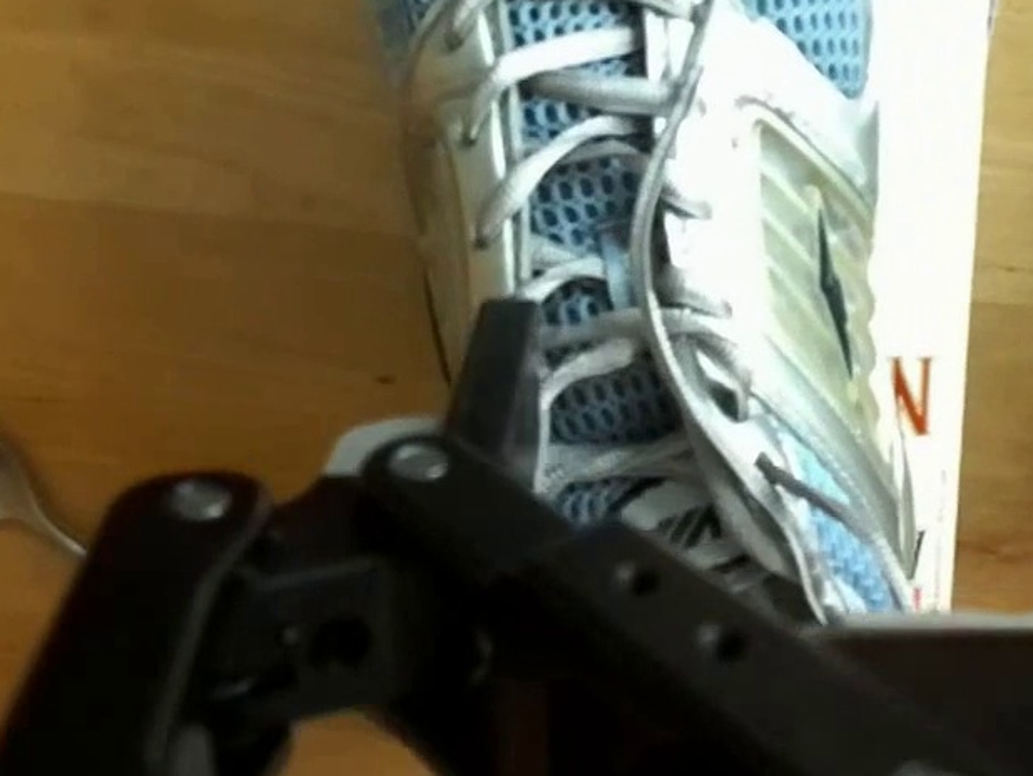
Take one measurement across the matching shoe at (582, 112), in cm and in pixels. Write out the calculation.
True span: about 8.8 cm
Edge pixels: (405, 123), (868, 96)
Apparent span = sqrt((868 - 405)^2 + (123 - 96)^2) = 464 px
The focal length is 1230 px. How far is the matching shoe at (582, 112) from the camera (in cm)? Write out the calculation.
Distance from the camera = focal length * true span / apparent span = 1230 * 8.8 / 464 = 23.3 cm
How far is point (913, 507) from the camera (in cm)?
30.0
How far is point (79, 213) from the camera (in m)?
0.351
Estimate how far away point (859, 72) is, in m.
0.237
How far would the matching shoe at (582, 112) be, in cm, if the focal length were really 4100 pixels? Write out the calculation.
Distance from the camera = focal length * true span / apparent span = 4100 * 8.8 / 464 = 77.8 cm
